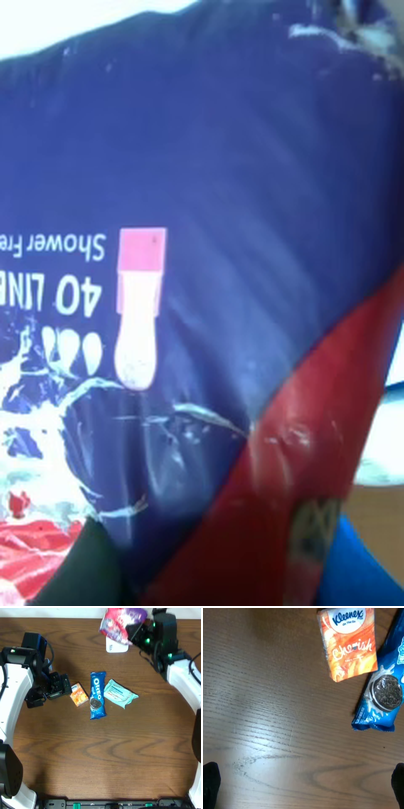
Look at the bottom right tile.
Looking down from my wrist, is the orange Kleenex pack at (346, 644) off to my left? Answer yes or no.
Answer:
no
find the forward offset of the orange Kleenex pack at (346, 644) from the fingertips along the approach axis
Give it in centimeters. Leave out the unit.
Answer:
12.4
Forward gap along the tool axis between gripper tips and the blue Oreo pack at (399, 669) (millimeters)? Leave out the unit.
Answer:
137
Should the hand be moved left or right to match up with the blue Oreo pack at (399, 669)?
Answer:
right
